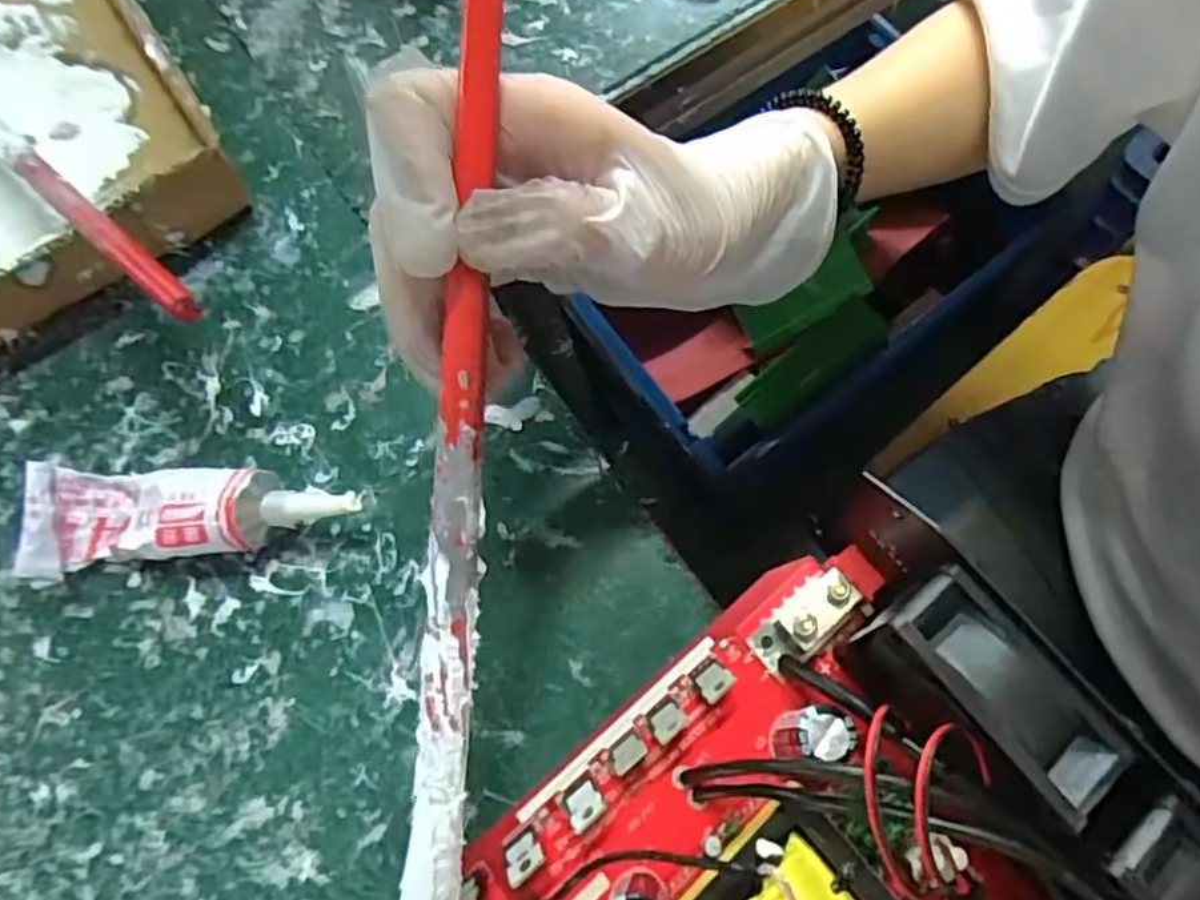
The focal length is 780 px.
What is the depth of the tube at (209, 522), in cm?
24.2
